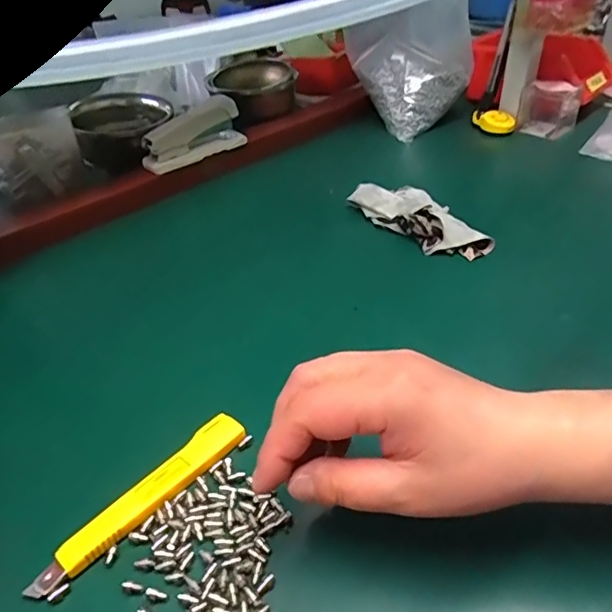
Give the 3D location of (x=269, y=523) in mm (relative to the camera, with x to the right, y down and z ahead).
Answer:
(-19, 111, 275)

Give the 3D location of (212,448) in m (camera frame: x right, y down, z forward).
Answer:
(-0.054, 0.082, 0.310)

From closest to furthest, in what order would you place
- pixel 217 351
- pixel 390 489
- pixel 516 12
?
pixel 390 489
pixel 217 351
pixel 516 12

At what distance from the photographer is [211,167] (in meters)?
0.631

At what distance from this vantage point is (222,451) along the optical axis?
31.1 cm

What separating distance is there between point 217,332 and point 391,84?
0.406 metres

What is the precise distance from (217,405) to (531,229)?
1.418 feet

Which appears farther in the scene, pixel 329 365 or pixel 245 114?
pixel 245 114

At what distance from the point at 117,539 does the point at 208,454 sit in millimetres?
62

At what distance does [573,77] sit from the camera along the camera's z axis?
69.0 centimetres

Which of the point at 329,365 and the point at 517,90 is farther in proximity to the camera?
the point at 517,90

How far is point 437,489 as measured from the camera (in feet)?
0.722

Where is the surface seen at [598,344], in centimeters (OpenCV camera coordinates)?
(38.2, 5.0, 70.4)

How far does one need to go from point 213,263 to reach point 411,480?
0.440 meters

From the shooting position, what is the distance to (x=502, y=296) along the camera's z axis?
2.452ft

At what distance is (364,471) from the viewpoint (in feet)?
0.759

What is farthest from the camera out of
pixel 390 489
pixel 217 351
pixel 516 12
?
pixel 516 12

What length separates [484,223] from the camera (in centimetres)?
70.6

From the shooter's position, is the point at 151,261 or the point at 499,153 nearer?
the point at 151,261

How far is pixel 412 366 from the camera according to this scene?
227mm

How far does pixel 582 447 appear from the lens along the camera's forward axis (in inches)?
8.86

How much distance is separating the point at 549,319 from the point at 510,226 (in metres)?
0.146

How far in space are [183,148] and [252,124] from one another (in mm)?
160
